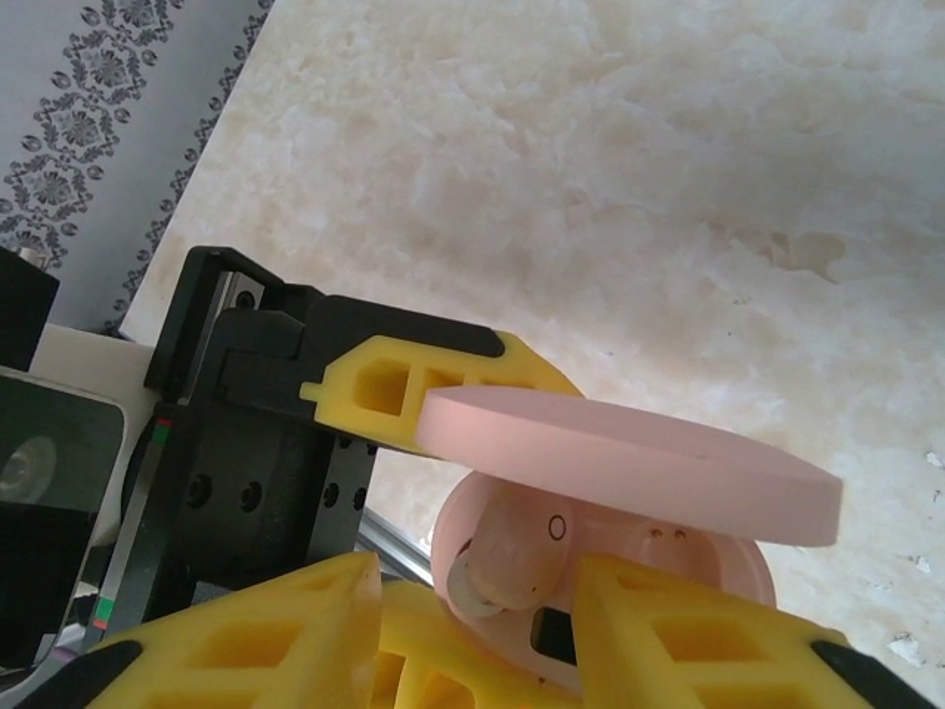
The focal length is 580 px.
**Question:** Which vertical rule-of-thirds line is the lid farther from: right or left?
**Answer:** left

**Question:** If you stood in front of the camera facing into its lens, which hand would be on the side of the lid: right or left?
**Answer:** left

